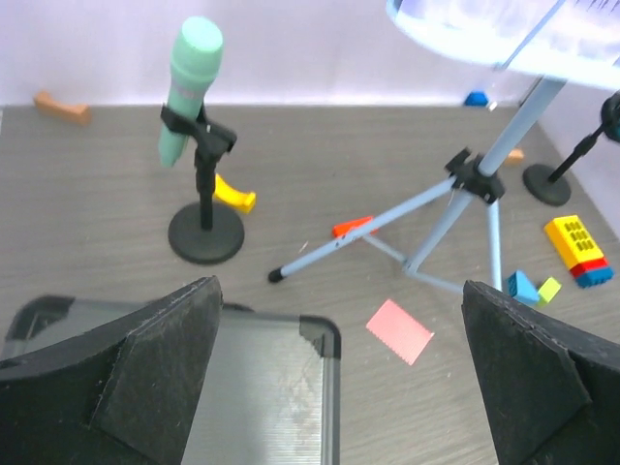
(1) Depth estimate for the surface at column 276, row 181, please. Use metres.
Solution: Roughly 0.736 m from the viewpoint.
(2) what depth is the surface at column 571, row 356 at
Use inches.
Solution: That's 2.9 in.
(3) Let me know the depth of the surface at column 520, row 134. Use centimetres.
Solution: 40.0 cm, roughly.
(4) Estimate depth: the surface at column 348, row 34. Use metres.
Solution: It's 0.774 m away.
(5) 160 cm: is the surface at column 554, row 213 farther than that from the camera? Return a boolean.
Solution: false
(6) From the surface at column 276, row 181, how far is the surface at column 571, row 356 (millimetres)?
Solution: It comes to 680 mm.
